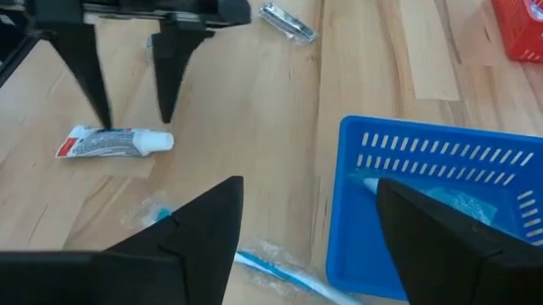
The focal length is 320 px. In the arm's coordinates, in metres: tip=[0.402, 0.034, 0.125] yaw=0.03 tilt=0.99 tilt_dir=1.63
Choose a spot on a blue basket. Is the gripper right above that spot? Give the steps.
Blue basket: pixel (520, 172)
Spot straight below the gripper: (310, 275)
Error right in the image ≈ 0.156 m
Error up in the image ≈ 0.065 m
Image right, in the arm's axes = (cos(yaw), sin(yaw)) = (cos(0.03), sin(0.03)) = (1.000, 0.030)
Image up, in the arm's axes = (-sin(yaw), cos(yaw)) = (-0.030, 1.000)
Move = error right × image right + error up × image up = 0.156 × (1.000, 0.030) + 0.065 × (-0.030, 1.000) = (0.154, 0.070) m
Target = tip + move = (0.402, 0.034) + (0.154, 0.070) = (0.556, 0.104) m
Length of the move = √(0.154² + 0.070²) = 0.169 m
Lined up (within 0.02 m)? 0.169 ≥ 0.02, so no
